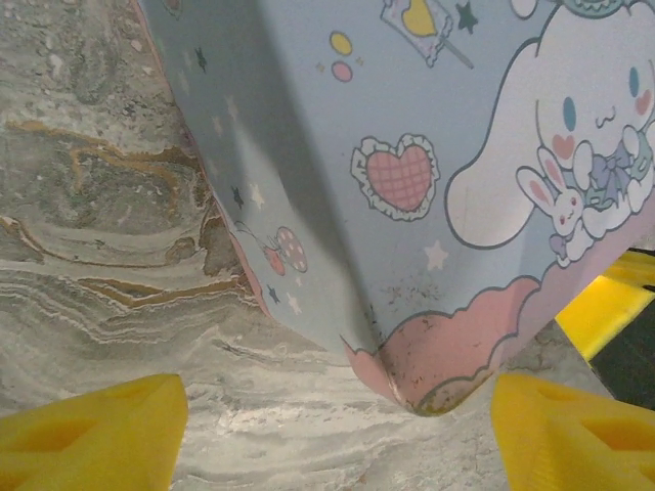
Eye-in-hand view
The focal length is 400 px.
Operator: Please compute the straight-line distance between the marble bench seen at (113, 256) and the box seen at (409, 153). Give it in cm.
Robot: Approximately 9 cm.
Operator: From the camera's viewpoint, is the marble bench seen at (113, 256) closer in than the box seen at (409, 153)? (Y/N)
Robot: N
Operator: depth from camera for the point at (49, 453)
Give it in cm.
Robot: I'd say 6 cm.
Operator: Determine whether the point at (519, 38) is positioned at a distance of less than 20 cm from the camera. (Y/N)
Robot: Y
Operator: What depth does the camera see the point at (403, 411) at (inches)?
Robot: The depth is 7 in.
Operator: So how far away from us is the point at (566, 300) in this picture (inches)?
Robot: 4 in from the camera.
